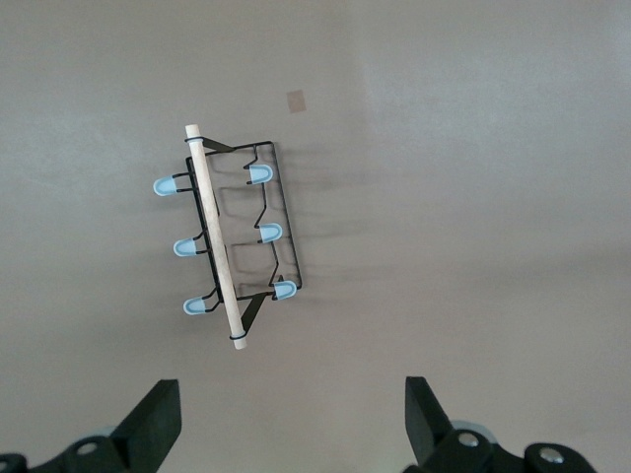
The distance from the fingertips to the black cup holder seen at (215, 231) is 27.1 centimetres.
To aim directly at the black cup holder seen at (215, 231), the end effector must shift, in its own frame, up.
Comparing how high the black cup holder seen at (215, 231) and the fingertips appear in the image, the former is higher.
